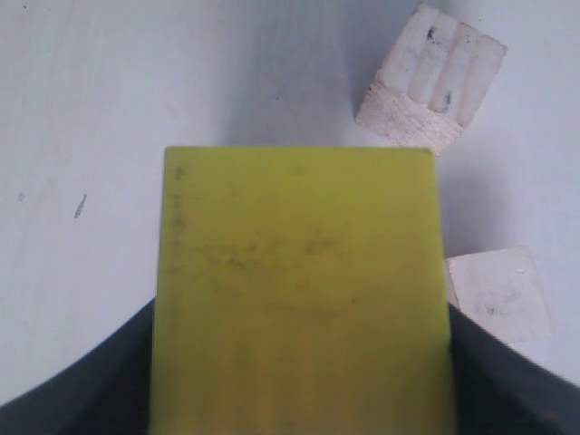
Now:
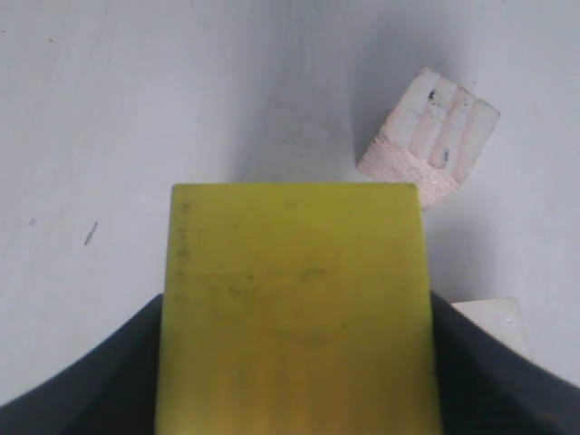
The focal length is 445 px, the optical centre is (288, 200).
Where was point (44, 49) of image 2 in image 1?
[19, 17]
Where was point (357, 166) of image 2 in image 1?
[355, 119]
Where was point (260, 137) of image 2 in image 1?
[250, 95]
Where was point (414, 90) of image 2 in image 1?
[411, 29]
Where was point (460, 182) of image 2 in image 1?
[465, 126]
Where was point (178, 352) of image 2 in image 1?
moved
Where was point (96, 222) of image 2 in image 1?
[85, 194]
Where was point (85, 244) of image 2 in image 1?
[75, 217]
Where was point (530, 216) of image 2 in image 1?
[543, 160]
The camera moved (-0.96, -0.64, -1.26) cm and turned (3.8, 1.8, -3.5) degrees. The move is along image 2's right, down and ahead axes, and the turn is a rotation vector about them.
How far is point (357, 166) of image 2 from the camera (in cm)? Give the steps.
Same point in image 1: (355, 119)
Lens distortion: small
With the camera's turn undone = (355, 119) rotated by (-3.8, -1.8, 3.5) degrees = (344, 153)
Parallax in x = 344 - 357 = -13 px
Pixels from centre = 344 - 288 = 56 px
Depth = (focal length * move right - pixels from centre * move ahead) / parallax = (445 * (-0.96) - 56 * (-1.26)) / (-13) = (-427.2 - (-70.56)) / (-13) = -356.64 / (-13) = 27.4 cm
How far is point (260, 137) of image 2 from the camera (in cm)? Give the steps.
Same point in image 1: (250, 95)
Lens distortion: small
With the camera's turn undone = (250, 95) rotated by (-3.8, -1.8, 3.5) degrees = (242, 123)
Parallax in x = 242 - 260 = -18 px
Pixels from centre = 242 - 288 = -46 px
Depth = (focal length * move right - pixels from centre * move ahead) / parallax = (445 * (-0.96) - (-46) * (-1.26)) / (-18) = (-427.2 - 57.96) / (-18) = -485.16 / (-18) = 27.0 cm
